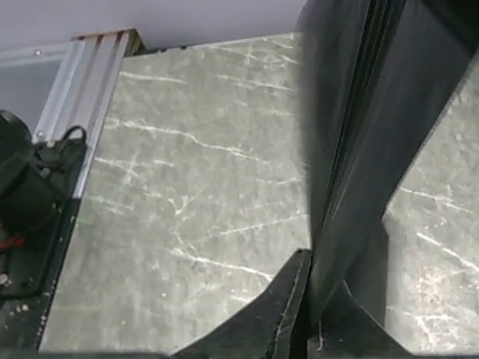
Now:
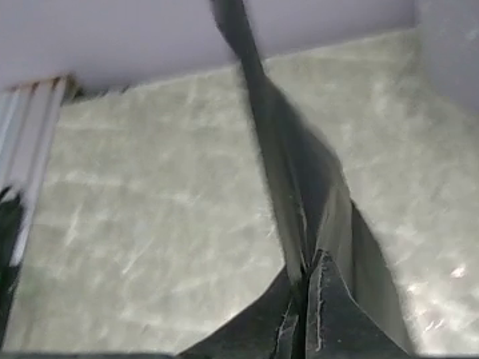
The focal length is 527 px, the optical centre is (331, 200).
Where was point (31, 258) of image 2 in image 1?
[91, 193]
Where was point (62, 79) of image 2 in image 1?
[126, 33]
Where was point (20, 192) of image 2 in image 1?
[86, 132]
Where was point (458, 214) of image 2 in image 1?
out of view
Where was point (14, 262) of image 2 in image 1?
[76, 195]
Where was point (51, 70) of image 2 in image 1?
[116, 24]
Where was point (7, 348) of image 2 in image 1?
[66, 272]
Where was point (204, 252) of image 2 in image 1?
[253, 202]
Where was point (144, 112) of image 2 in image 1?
[203, 69]
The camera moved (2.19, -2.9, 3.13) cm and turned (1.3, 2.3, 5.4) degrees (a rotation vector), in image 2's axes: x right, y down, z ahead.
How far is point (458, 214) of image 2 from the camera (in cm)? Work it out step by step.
Match in image 1: out of view, so can't triangulate
Estimated depth ≈ 49.5 cm
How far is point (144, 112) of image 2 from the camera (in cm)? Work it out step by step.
Match in image 1: (203, 69)
Lens distortion: small
Without the rotation = (203, 69) rotated by (-1.3, -2.3, -5.4) degrees = (170, 94)
Disparity in x = 170 - 144 = 26 px
Pixels from centre = 170 - 331 = -161 px
Depth = (focal length * move right - pixels from centre * move ahead) / disparity = (527 * 2.19 - (-161) * 3.13) / 26 = (1154.13 - (-503.93)) / 26 = 1658.06 / 26 = 63.8 cm
